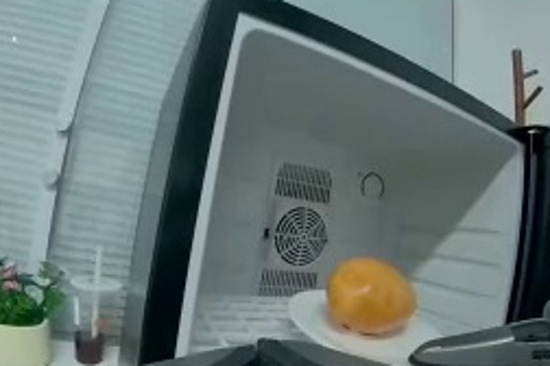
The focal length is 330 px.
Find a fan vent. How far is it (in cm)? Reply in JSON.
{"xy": [302, 234], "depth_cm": 44.5}
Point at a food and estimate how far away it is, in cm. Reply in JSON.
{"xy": [369, 297], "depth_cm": 26.6}
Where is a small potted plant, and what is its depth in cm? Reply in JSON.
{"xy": [16, 301], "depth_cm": 44.3}
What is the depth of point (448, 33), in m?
1.04
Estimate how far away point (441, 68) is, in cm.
101.0
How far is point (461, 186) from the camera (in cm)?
40.5
